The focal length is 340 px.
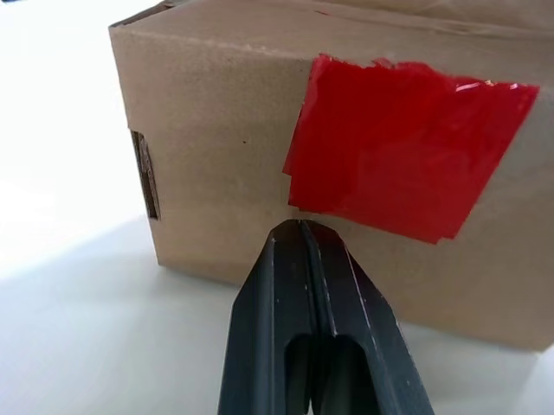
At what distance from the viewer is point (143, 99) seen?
0.285 feet

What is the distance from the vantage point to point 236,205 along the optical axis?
0.098 m

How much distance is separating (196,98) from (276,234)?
38 mm

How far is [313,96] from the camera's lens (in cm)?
7.0

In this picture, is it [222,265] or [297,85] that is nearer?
[297,85]

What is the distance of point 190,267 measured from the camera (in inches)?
4.74

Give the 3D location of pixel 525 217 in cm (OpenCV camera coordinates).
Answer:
(5.8, 0.2, 7.9)

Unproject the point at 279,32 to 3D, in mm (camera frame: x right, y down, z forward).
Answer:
(0, -42, 81)

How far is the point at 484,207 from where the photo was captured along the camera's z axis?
7.9 cm

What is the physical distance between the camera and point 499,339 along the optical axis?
108 mm

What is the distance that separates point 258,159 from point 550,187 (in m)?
0.066

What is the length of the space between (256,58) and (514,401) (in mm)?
120

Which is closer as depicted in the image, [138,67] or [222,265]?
[138,67]

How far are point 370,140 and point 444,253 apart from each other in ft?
0.134

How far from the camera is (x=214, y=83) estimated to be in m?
0.079

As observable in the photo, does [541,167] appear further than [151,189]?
No

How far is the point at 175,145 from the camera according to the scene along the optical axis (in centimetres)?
9.2

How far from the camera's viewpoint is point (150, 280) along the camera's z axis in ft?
0.416

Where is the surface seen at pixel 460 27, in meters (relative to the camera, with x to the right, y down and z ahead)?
(0.056, -0.056, 0.103)

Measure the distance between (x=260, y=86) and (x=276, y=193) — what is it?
0.028m

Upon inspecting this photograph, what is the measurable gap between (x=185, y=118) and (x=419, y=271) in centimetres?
7.6
